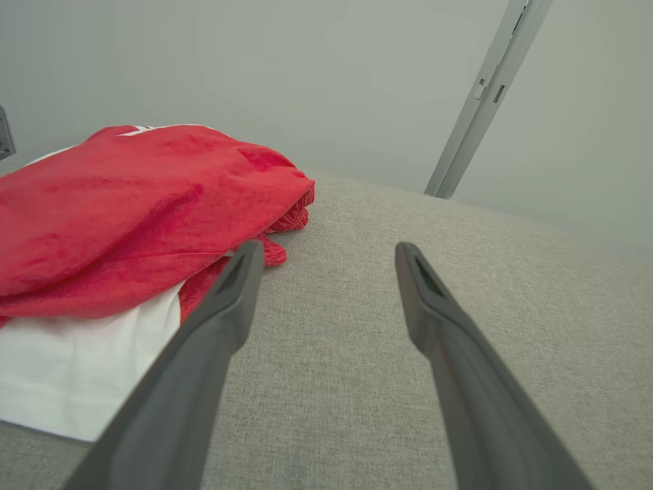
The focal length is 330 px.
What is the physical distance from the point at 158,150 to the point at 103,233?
115 mm

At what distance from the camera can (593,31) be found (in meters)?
0.598

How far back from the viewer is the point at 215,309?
78mm

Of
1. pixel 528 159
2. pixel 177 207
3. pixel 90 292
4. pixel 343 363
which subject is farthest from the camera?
pixel 528 159

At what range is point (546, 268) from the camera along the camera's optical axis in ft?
1.212

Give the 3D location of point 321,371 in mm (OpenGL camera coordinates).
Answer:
(-3, -79, -209)

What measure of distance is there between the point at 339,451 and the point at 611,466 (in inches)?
7.01

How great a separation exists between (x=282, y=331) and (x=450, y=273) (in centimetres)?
17.5

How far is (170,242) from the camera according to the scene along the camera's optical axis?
0.184 meters

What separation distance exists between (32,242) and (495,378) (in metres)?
0.199

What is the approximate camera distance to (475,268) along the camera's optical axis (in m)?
0.333

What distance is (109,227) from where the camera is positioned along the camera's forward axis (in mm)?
167

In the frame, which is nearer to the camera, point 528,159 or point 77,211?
point 77,211

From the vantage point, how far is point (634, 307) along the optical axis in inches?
13.91

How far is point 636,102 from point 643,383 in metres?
0.690

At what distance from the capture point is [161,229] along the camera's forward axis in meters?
0.184

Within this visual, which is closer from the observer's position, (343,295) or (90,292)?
(90,292)

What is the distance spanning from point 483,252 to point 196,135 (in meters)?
0.309

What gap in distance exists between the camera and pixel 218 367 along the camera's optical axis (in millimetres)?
73

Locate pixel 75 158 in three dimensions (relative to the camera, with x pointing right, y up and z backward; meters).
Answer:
(-0.176, 0.061, -0.222)

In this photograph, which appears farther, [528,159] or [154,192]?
[528,159]

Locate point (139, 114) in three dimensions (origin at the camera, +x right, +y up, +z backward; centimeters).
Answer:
(-40.2, 28.1, -68.5)

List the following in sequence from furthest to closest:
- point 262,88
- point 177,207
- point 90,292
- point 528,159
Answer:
point 528,159
point 262,88
point 177,207
point 90,292
